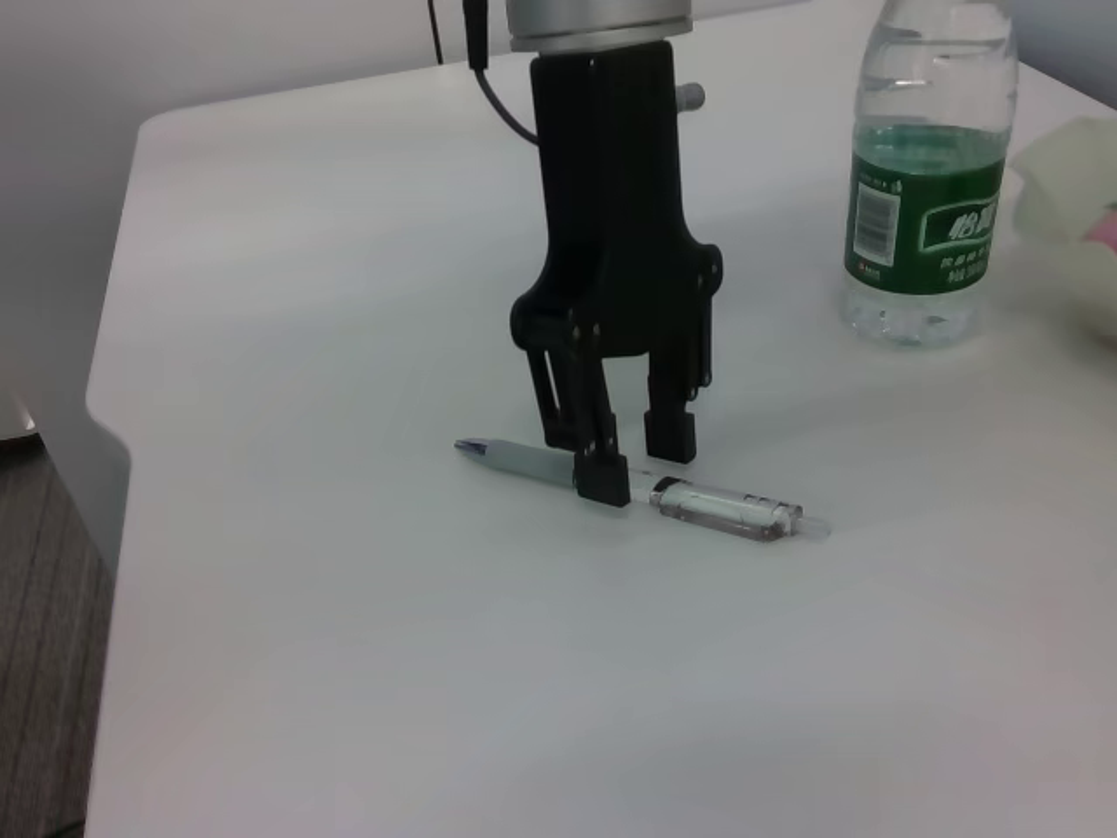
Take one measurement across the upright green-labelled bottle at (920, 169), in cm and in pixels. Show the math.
Actual size ≈ 5.6 cm
Opposite edges: (852, 161), (1001, 180)
Size in the image = sqrt((1001 - 852)^2 + (180 - 161)^2) = 150 px
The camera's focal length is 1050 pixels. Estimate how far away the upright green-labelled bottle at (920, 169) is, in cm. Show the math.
Distance = focal length * actual size / size in the image = 1050 * 5.6 / 150 = 39.2 cm
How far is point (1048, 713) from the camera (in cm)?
30.5
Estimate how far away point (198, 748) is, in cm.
31.9
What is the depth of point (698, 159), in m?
0.64
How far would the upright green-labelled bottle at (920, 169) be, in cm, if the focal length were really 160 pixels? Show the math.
Distance = focal length * actual size / size in the image = 160 * 5.6 / 150 = 6.0 cm
